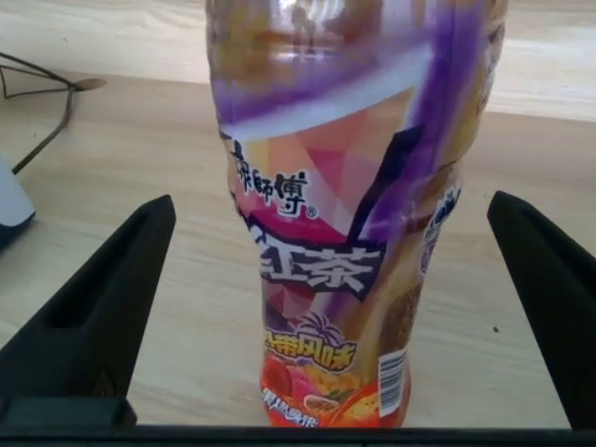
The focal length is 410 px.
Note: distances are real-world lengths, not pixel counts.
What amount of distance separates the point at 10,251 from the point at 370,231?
0.985 ft

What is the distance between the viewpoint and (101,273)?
89mm

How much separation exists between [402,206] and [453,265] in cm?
19.3

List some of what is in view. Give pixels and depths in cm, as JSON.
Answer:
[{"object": "bottle", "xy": [343, 236], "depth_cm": 8.7}]

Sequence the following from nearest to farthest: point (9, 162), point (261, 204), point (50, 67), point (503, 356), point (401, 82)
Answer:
1. point (401, 82)
2. point (261, 204)
3. point (503, 356)
4. point (9, 162)
5. point (50, 67)

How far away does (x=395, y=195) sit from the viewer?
0.082 m

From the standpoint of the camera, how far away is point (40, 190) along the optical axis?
353 millimetres

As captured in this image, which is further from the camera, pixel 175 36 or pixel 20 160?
pixel 175 36

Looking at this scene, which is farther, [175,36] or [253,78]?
[175,36]

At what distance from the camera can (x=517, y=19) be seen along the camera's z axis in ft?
1.180

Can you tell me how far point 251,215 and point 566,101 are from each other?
41.8 cm

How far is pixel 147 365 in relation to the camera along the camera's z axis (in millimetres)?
215

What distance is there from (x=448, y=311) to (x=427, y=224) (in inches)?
6.21

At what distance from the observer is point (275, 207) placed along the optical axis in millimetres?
86

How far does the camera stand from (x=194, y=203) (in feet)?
1.059

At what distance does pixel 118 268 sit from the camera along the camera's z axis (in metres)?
0.090

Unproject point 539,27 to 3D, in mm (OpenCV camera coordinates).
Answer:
(217, -176, 357)

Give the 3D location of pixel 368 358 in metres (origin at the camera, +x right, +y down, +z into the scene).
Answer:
(0.022, 0.041, 0.125)
